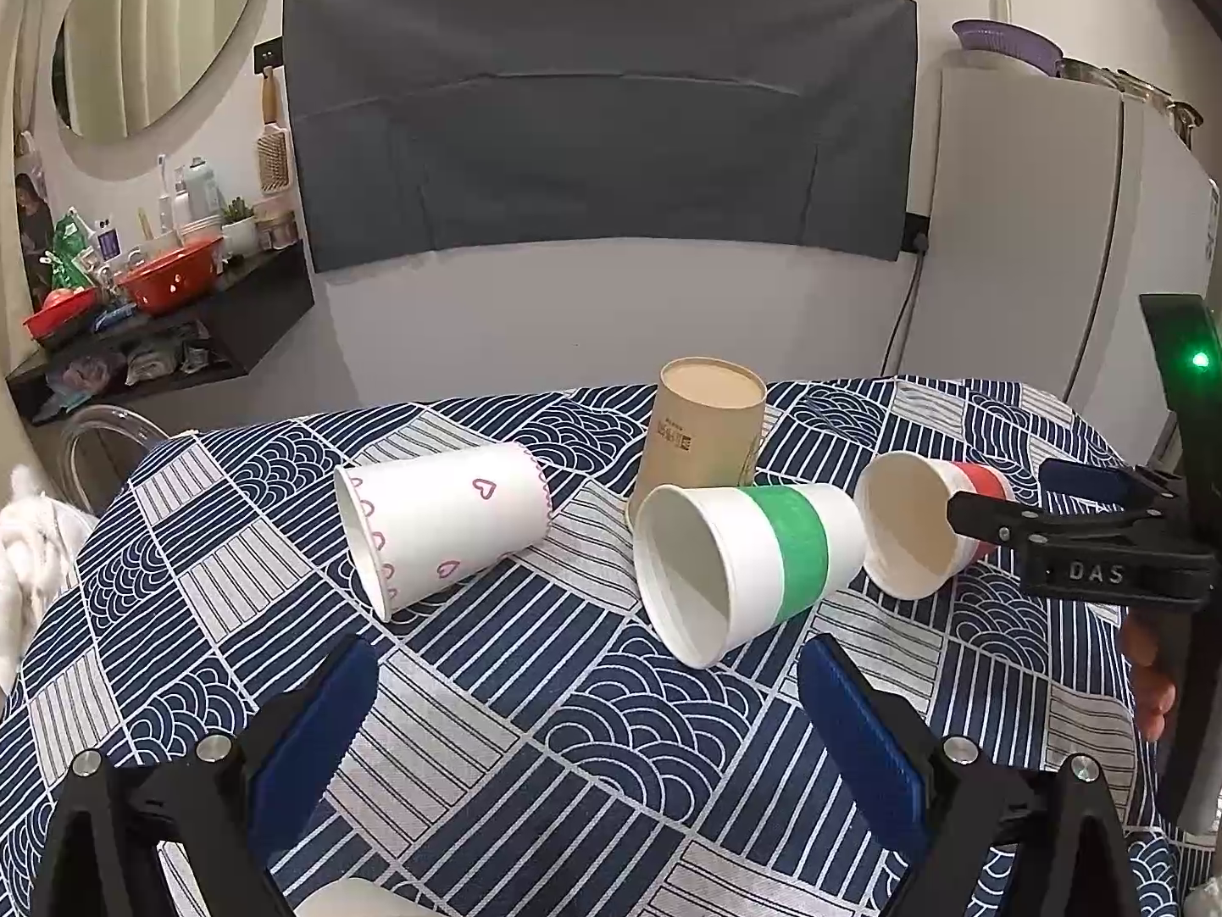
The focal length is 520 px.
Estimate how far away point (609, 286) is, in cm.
90.4
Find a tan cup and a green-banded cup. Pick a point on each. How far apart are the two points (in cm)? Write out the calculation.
Tan cup: pixel (702, 437), depth ~ 22.5 cm
Green-banded cup: pixel (744, 564), depth ~ 17.9 cm
Difference in the image plane ~ 5.0 cm
Depth difference = 22.5 - 17.9 = 4.6 cm
Distance = sqrt(difference in the image plane**2 + depth difference**2) = sqrt(5.0**2 + 4.6**2) = 6.8 cm
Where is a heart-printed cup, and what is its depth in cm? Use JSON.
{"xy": [443, 526], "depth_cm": 21.3}
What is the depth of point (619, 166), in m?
0.76
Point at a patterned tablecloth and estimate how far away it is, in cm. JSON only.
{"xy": [502, 755], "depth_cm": 18.3}
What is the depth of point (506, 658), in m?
0.22
